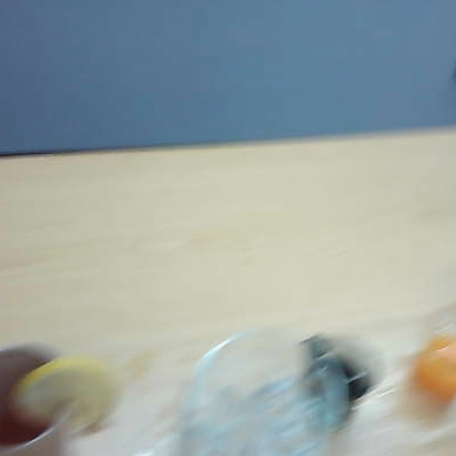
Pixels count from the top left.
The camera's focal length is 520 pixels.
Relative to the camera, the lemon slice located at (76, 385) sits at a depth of 12.8 inches.
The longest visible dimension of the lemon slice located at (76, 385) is 2.3 inches.
